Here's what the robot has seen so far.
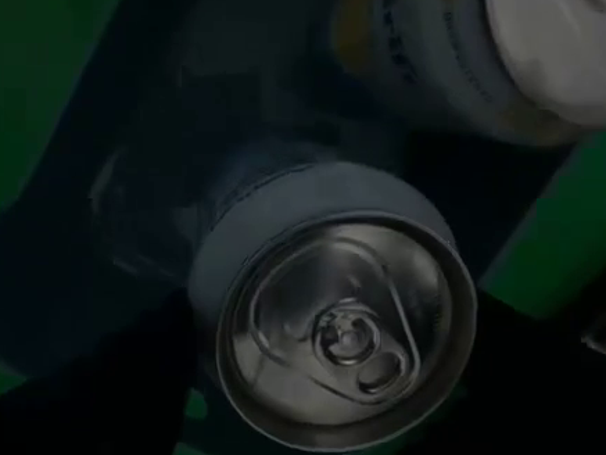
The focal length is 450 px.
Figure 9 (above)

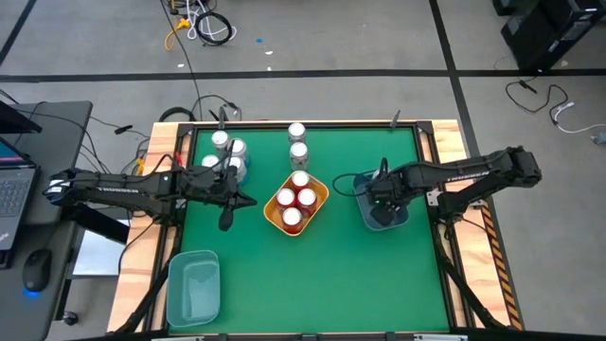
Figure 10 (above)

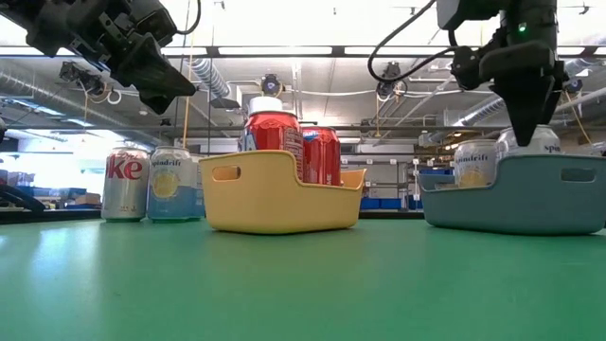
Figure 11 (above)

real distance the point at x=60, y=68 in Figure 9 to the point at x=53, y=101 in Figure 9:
1.4 centimetres.
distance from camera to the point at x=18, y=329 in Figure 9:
20.7 centimetres.
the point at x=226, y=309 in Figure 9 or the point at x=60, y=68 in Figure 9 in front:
The point at x=226, y=309 in Figure 9.
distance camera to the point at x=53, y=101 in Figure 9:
18.3 centimetres.
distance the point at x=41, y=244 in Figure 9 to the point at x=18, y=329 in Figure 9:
4.5 centimetres.
